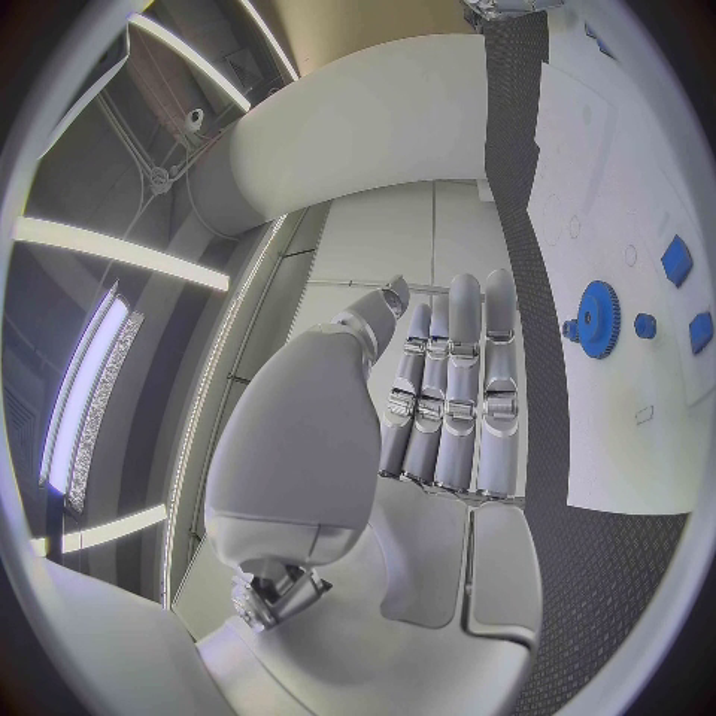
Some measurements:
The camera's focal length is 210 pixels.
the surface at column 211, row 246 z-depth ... 150.8 cm.
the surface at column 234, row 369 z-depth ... 156.9 cm.
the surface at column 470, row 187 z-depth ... 126.2 cm.
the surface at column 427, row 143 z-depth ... 88.9 cm.
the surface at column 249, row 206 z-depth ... 138.9 cm.
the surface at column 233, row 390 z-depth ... 151.9 cm.
